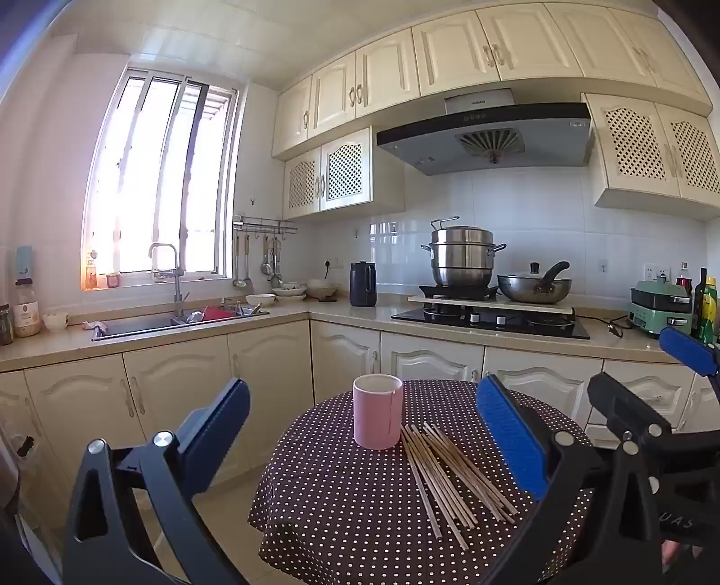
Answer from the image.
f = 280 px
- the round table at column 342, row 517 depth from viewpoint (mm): 266
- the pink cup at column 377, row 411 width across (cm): 7.9
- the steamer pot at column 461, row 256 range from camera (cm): 104.3
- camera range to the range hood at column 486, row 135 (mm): 888
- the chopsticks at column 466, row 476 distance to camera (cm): 32.7
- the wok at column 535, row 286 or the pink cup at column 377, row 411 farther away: wok
